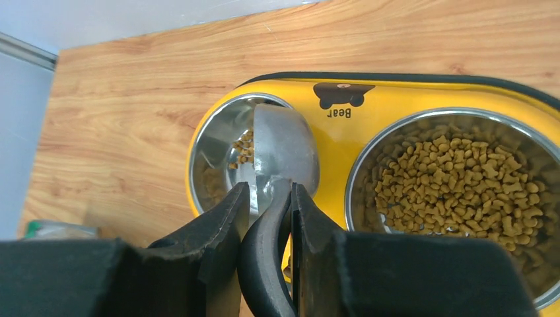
<question>How far is the pet food near (450, 178) from where the picture was taken?</question>
<answer>Depth: 204 millimeters.</answer>
<question>Depth estimate for the surface at (487, 71), please.</question>
<answer>The camera is 228 millimeters from the surface at (487, 71).</answer>
<question>distance from camera to the yellow double feeder near (397, 100)?</question>
<answer>The yellow double feeder near (397, 100) sits about 216 millimeters away.</answer>
<question>How far does the camera sit from the grey scoop near (283, 148)?</question>
<answer>Looks like 170 millimeters.</answer>
<question>Estimate depth: the surface at (520, 144).</question>
<answer>Depth: 182 millimeters.</answer>
<question>Which of the surface at (102, 76) and the surface at (41, 222) is at the greater distance from the camera?</question>
<answer>That's the surface at (102, 76).</answer>
